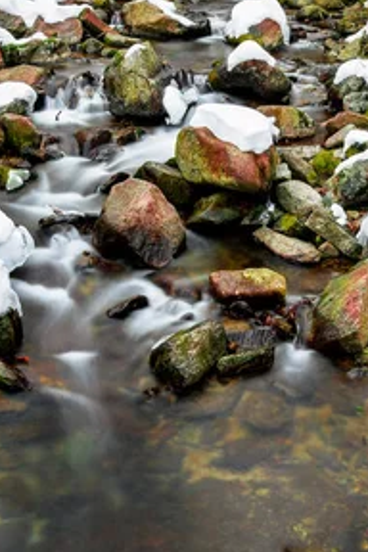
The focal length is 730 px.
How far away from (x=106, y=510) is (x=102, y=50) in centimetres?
676

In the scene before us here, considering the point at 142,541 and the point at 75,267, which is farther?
the point at 75,267

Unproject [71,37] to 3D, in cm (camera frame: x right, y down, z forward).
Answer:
(-137, -294, 919)

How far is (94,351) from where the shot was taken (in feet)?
15.8

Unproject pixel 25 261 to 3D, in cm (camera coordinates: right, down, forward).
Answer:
(-119, -10, 560)

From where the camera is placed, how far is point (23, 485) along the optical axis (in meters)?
3.76

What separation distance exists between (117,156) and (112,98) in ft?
3.48

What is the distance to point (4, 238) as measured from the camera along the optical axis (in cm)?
534

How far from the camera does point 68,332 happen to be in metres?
4.97

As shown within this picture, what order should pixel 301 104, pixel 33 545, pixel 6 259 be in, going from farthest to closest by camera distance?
pixel 301 104 → pixel 6 259 → pixel 33 545

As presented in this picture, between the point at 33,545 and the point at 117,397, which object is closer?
the point at 33,545

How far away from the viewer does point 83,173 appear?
676 cm

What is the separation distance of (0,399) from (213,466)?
1.34m

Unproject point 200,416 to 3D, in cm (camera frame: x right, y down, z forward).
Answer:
(10, 81, 415)

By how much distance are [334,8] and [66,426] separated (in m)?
8.95

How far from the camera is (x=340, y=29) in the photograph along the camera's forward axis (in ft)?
33.2

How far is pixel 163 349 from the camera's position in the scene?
14.6ft

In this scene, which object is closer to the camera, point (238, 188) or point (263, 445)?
point (263, 445)

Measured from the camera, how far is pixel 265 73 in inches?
311

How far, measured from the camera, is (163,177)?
5.99m

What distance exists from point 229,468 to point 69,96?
5.23m

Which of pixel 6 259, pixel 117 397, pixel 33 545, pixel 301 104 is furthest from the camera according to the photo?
pixel 301 104

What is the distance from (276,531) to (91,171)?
4.21 meters
